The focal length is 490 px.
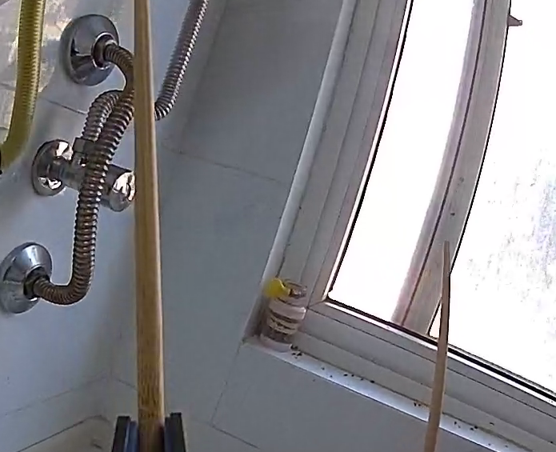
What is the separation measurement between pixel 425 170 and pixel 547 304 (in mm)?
251

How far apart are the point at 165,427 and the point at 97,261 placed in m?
0.413

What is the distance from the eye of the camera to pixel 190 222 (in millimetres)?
583

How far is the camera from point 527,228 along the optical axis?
2.051 feet

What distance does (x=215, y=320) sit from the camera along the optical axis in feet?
1.868

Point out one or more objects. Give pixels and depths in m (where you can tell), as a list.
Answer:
- wooden chopstick (146, 259): 0.129 m
- window (524, 163)
- metal hoses (94, 179): 0.315 m

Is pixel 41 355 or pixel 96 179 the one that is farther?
pixel 41 355

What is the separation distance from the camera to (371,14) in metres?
0.618

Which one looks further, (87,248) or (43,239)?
(43,239)

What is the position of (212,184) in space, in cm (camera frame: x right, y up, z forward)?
(-7.6, 5.0, 58.0)

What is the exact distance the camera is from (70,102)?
37.6cm

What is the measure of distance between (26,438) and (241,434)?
10.05 inches

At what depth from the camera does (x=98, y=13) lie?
1.223ft

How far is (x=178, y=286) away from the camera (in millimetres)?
582

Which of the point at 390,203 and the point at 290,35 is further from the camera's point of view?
the point at 390,203

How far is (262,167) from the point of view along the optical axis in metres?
0.569

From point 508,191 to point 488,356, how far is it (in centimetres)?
22.3

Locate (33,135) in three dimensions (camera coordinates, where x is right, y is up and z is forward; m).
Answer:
(-0.186, 0.077, 0.347)
